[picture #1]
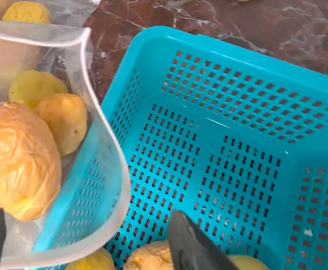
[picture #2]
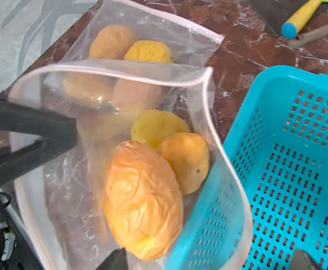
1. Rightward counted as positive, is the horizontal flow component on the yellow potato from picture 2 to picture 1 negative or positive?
negative
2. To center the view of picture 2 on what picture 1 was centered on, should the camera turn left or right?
right
